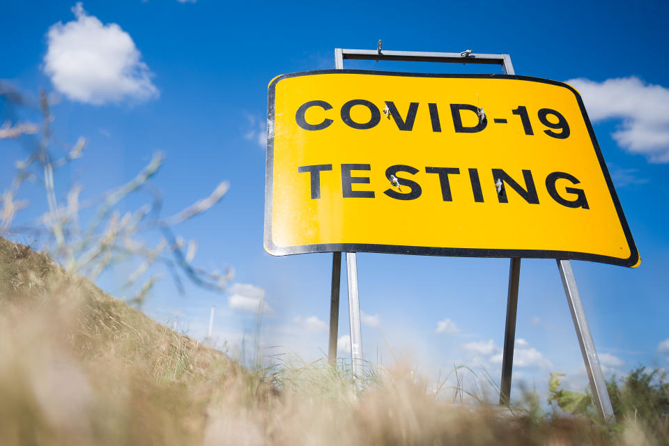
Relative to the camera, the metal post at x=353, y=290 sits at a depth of 1.33 metres.
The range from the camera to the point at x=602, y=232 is 1.49 metres.
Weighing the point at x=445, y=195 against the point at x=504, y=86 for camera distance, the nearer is the point at x=445, y=195.
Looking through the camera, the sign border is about 1.38 metres away.
